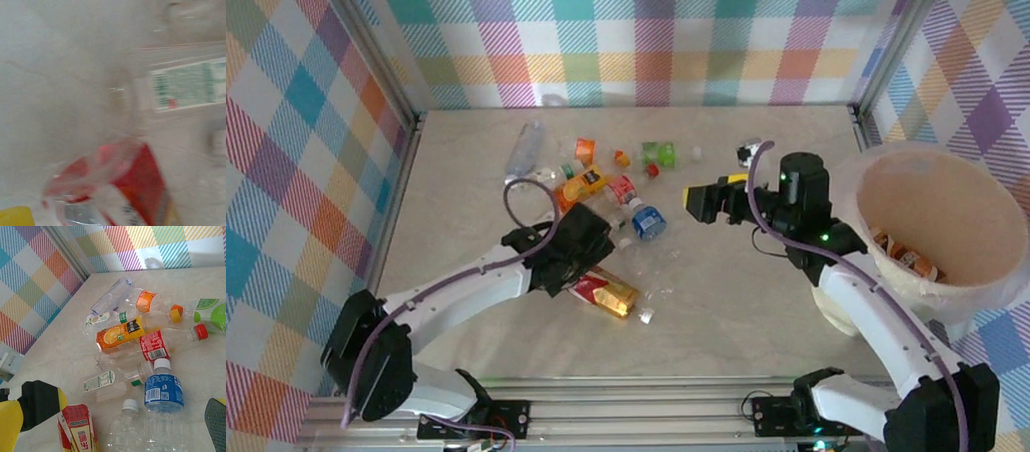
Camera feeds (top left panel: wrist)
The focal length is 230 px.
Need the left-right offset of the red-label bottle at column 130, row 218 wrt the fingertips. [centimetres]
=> left: 0.8
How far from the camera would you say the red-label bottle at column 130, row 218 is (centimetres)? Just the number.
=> 11.8
